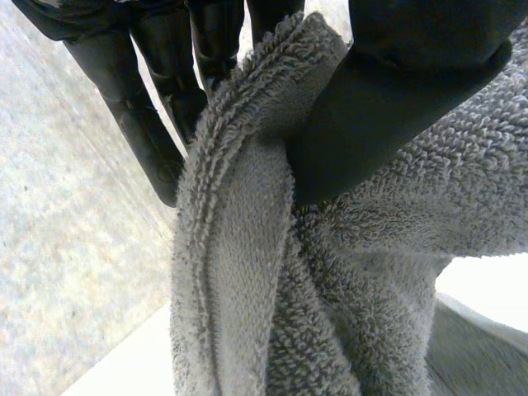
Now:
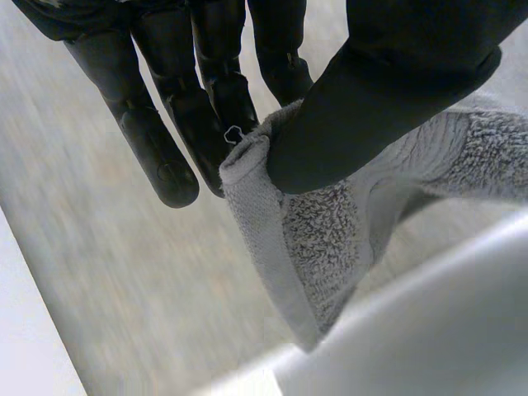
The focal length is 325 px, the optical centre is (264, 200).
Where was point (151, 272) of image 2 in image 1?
out of view
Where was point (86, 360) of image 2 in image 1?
out of view
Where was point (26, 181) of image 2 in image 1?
out of view
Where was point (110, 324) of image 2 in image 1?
out of view
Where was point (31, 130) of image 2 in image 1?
out of view
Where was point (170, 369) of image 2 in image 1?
out of view
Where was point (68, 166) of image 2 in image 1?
out of view
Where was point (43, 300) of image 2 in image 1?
out of view
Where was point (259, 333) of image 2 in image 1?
[56, 369]
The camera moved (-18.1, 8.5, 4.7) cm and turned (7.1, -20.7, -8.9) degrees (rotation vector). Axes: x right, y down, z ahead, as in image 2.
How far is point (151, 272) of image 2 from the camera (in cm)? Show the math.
In image 1: out of view, so can't triangulate
Depth ≈ 54.3 cm
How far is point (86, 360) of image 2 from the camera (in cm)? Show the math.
In image 1: out of view, so can't triangulate
Depth ≈ 51.7 cm
